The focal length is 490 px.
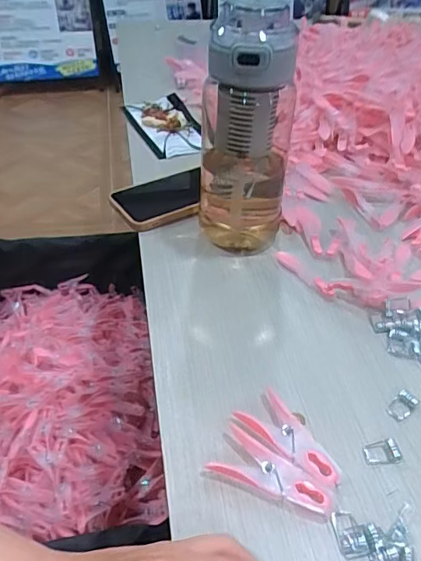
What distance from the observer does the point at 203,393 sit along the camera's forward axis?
36.5cm

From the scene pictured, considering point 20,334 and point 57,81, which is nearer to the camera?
point 20,334

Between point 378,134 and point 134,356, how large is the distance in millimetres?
569

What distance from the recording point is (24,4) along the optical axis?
90.83 inches

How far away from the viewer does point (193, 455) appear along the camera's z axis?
32.2 centimetres

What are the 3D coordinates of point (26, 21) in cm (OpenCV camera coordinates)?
(-88.9, -125.2, 237.8)

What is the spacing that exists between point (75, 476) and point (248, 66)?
59.7 cm

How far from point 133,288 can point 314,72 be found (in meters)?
0.629

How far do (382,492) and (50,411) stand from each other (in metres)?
0.589

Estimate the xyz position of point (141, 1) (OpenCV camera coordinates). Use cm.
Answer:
(-29.8, -120.2, 212.1)

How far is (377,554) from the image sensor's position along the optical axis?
27.1 centimetres

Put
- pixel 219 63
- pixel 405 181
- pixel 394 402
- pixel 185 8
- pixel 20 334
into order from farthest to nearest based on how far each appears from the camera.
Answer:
pixel 185 8 > pixel 20 334 > pixel 405 181 > pixel 219 63 > pixel 394 402

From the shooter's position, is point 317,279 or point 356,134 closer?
point 317,279

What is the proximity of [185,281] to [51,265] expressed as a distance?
704 millimetres

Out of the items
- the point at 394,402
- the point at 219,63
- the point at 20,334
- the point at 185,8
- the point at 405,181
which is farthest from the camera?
the point at 185,8

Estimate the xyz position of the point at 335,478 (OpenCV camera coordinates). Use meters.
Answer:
(0.078, 0.124, 0.301)

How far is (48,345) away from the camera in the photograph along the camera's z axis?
0.900m

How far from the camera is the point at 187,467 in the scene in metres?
0.315

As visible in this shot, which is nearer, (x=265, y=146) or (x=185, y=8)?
(x=265, y=146)

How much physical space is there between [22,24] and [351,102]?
7.707ft

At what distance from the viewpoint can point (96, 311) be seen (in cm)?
103.3

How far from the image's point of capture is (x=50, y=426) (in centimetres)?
73.9

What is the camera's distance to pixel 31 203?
1.837 m
